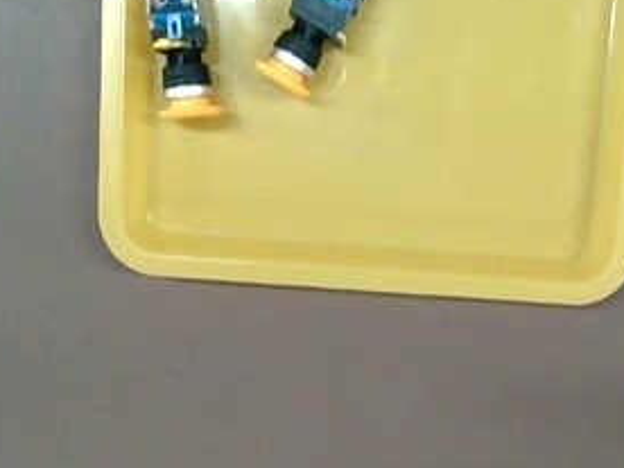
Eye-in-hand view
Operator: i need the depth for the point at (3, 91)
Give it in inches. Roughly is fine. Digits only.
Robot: 23
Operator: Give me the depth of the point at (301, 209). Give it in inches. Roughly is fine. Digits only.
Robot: 22
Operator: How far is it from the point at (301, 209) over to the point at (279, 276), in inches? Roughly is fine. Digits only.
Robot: 2
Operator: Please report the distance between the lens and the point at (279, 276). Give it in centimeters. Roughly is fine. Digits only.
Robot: 55
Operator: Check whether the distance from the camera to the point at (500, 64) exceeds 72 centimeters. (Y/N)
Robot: N
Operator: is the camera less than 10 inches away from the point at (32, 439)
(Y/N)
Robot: N
